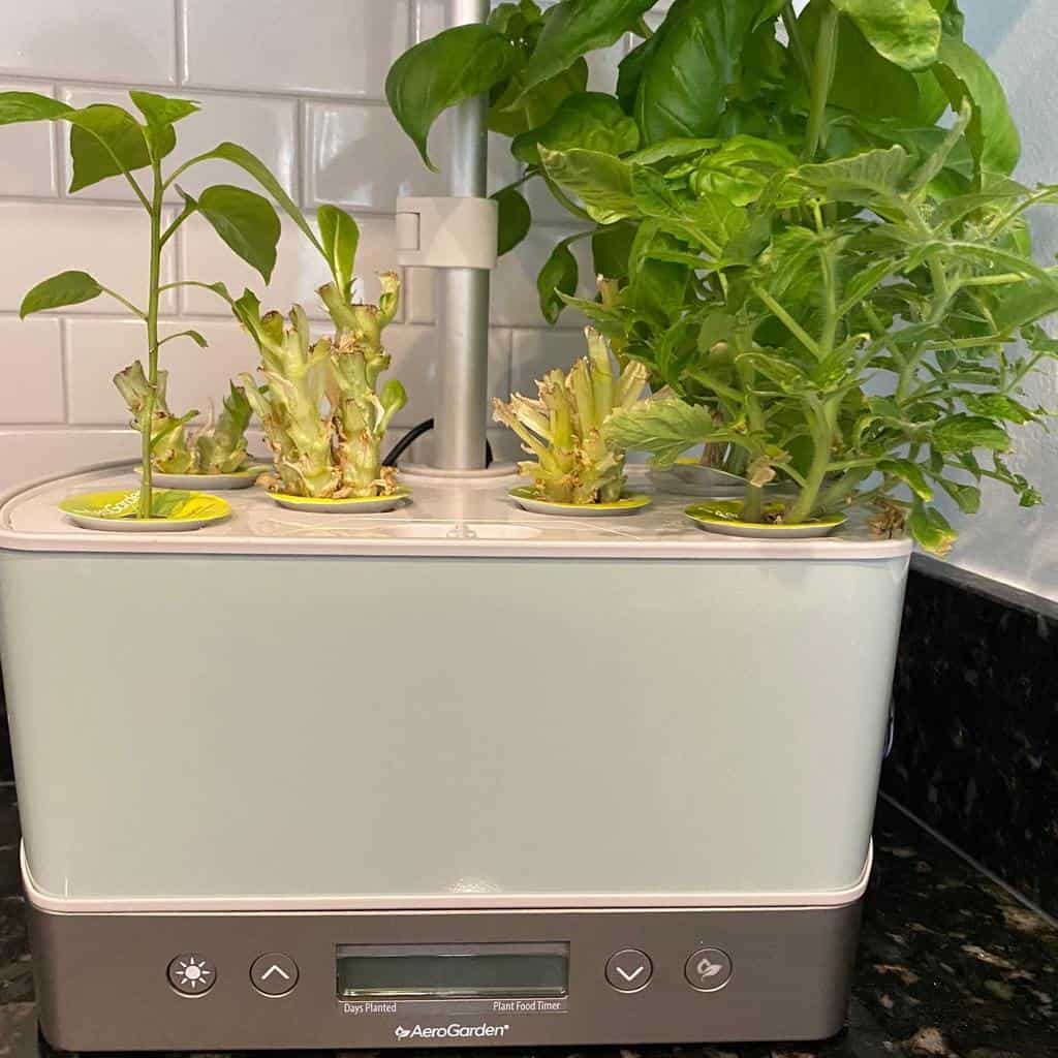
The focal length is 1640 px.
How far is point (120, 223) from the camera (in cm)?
67.0
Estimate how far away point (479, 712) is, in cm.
47.4
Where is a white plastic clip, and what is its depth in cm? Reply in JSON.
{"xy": [446, 232], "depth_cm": 57.7}
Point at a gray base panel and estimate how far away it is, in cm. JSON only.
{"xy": [240, 1017], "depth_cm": 49.0}
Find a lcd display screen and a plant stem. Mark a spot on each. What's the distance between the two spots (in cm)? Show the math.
Lcd display screen: at (454, 969), depth ~ 49.3 cm
Plant stem: at (151, 336), depth ~ 49.6 cm
Gap across the image ~ 21.2 cm
Depth gap = 49.6 - 49.3 = 0.3 cm
Straight-line distance = sqrt(gap across the image**2 + depth gap**2) = sqrt(21.2**2 + 0.3**2) = 21.2 cm
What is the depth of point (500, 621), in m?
0.469
